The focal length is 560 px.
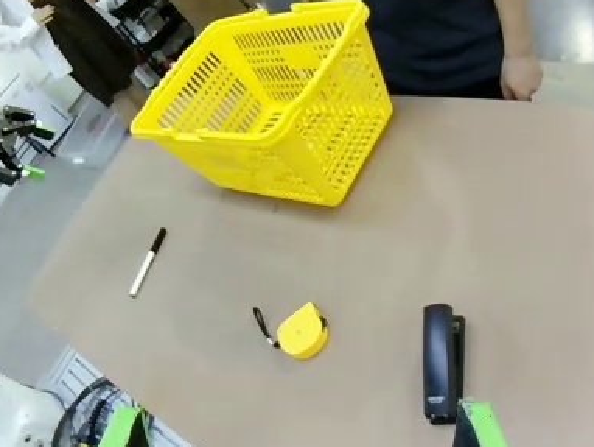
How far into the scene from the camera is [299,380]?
2.144 feet

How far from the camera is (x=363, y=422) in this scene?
0.579 metres

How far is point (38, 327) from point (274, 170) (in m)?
2.557

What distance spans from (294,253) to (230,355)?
167mm

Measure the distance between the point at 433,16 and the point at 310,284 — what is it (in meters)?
0.530

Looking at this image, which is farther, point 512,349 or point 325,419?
point 325,419

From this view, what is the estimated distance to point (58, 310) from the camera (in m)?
1.044

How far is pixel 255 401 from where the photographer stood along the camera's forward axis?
67.0 cm

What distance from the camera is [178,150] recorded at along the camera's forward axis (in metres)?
0.846

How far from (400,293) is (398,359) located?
0.274ft

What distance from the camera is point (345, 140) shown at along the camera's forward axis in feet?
2.455

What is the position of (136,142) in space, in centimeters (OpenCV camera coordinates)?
(-37.5, -19.0, 127.2)

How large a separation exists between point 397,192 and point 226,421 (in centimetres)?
37.2

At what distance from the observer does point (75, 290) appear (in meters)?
1.047

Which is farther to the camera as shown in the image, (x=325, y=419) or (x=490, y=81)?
(x=490, y=81)

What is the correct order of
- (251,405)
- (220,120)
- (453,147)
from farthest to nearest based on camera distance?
(220,120) → (453,147) → (251,405)

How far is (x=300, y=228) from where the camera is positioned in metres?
0.806

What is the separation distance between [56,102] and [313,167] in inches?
158.78

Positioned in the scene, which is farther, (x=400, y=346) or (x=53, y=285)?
(x=53, y=285)

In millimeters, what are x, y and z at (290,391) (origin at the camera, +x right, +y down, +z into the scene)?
(-8, 200, 651)

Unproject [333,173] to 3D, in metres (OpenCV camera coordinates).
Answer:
(0.048, -0.066, 0.744)

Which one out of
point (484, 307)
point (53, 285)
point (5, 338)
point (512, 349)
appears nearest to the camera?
point (512, 349)

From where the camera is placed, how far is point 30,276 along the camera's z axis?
10.505 feet
